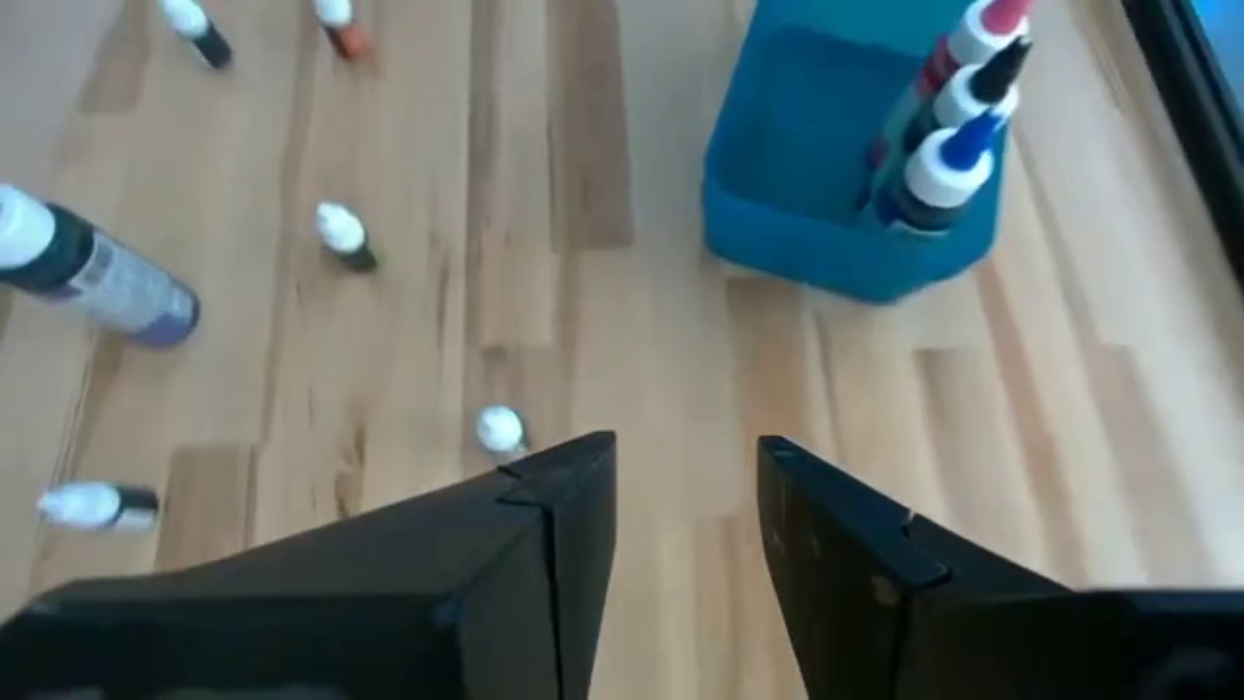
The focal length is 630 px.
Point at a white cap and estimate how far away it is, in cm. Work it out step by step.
Location: (28, 224)
Edges: (28, 195), (28, 263)
Size in the image = 263 - 195 = 68 px
True size ≈ 2.4 cm
Distance from the camera = focal length * true size / size in the image = 630 * 2.4 / 68 = 22.2 cm
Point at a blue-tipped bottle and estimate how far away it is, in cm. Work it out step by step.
Location: (922, 201)
Edges: (913, 151), (968, 204)
Size in the image = sqrt((968 - 913)^2 + (204 - 151)^2) = 76 px
True size ≈ 2.9 cm
Distance from the camera = focal length * true size / size in the image = 630 * 2.9 / 76 = 24.0 cm
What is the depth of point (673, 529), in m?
0.281
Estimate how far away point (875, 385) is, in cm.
30.6
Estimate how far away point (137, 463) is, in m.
0.281
